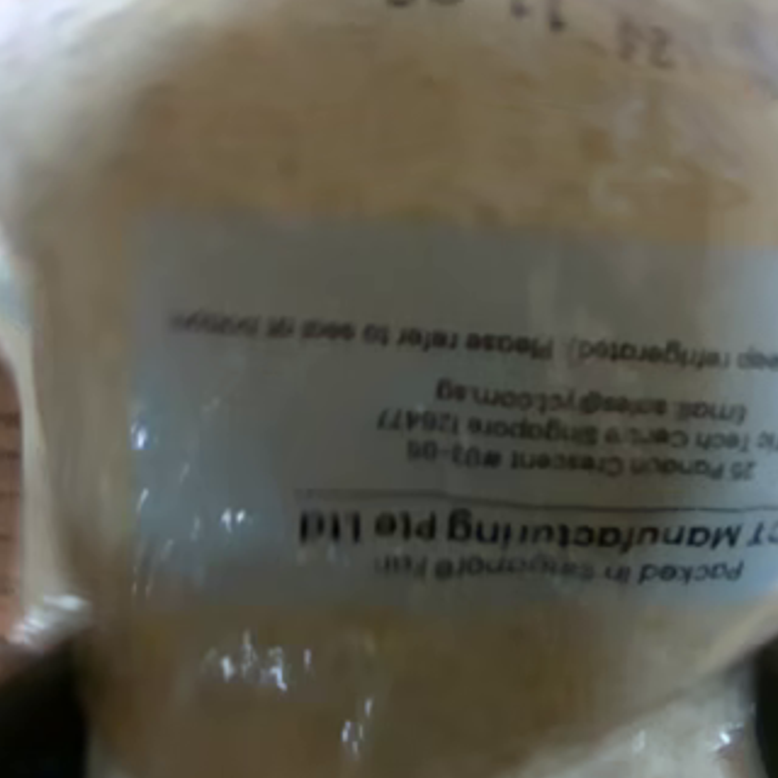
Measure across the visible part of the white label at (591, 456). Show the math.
Actual size ≈ 4.0 cm
Opposite edges: (586, 596), (601, 241)
Apparent size = √((601 − 586)² + (596 − 241)²) = 355 px
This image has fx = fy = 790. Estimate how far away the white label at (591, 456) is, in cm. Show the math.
Depth = focal length × actual size / apparent size = 790 × 4.0 / 355 = 8.9 cm
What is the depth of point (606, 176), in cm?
8.8
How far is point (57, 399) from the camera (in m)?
0.10
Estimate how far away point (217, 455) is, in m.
0.09
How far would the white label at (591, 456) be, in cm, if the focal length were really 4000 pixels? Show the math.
Depth = focal length × actual size / apparent size = 4000 × 4.0 / 355 = 45.1 cm
